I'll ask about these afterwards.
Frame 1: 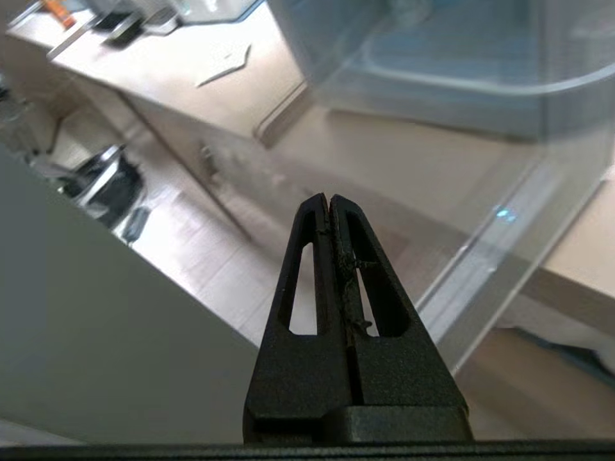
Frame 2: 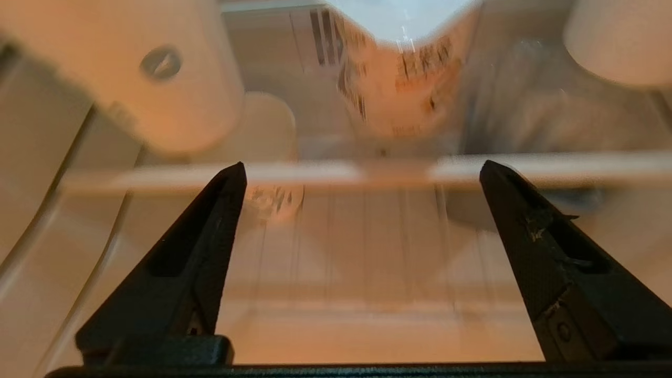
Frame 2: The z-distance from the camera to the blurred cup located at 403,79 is 5 inches.
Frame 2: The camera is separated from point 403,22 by 4 inches.
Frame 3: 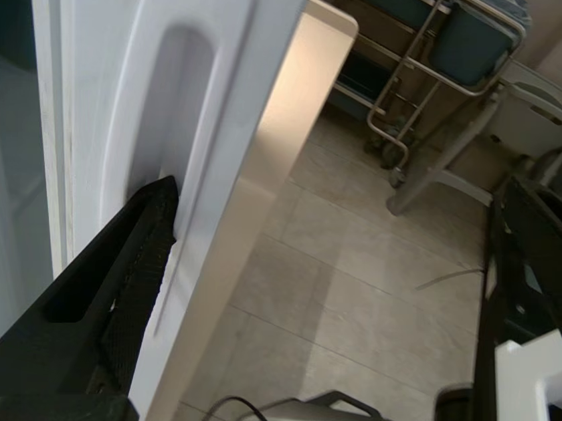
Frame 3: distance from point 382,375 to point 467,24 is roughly 47 inches
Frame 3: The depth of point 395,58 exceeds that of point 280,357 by 12 inches.
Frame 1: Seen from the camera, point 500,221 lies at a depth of 16 inches.
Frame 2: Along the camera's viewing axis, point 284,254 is 11 inches out.
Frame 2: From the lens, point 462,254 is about 10 inches away.
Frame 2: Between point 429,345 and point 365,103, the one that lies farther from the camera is point 429,345.
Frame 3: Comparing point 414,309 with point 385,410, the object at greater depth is point 414,309.
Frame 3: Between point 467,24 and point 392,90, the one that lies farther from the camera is point 392,90.
